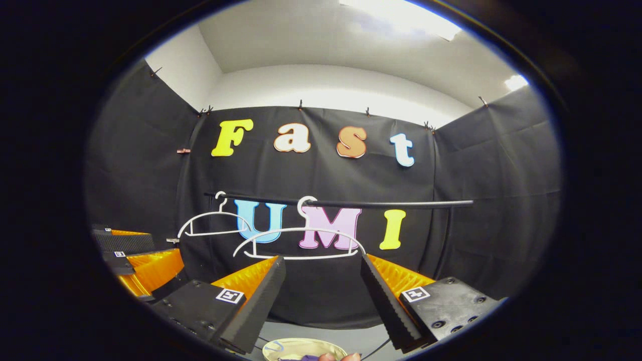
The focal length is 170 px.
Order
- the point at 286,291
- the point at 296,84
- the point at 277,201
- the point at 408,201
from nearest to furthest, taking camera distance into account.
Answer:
the point at 277,201 → the point at 286,291 → the point at 408,201 → the point at 296,84

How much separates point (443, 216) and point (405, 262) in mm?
461

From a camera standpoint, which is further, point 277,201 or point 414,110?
point 414,110

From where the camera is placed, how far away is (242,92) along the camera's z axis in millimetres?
1202

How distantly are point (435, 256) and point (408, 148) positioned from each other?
0.941 m

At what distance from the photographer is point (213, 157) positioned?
88.6cm

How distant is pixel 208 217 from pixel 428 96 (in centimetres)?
266.4

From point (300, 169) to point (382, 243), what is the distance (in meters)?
0.727

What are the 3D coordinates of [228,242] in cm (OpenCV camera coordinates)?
(-57.8, 41.0, 82.2)

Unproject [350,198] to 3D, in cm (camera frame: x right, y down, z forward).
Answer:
(17.1, 9.6, 93.3)

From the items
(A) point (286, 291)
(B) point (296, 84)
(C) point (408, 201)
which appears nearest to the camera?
(A) point (286, 291)

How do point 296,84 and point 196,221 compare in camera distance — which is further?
point 296,84

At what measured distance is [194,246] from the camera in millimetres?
754

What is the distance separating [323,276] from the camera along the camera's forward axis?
82.6cm

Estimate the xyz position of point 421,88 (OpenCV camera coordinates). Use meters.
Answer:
(1.300, -1.412, 1.433)

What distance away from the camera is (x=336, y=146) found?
0.980m

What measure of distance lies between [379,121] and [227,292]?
1.260 m

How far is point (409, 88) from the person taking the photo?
140.6 cm

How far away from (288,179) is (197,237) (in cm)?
77.9

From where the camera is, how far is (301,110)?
3.316 feet

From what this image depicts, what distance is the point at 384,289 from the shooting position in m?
0.079

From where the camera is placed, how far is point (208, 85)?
1.087 meters

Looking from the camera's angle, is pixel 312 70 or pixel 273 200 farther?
pixel 312 70
